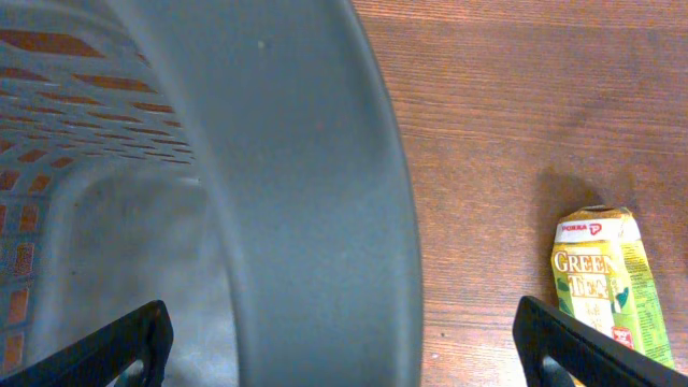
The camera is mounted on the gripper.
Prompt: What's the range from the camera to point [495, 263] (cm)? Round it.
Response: About 30 cm

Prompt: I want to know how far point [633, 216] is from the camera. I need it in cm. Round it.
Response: About 30 cm

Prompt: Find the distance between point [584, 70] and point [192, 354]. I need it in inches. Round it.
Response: About 16 in

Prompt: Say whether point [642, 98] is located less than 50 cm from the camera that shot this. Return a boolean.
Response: True

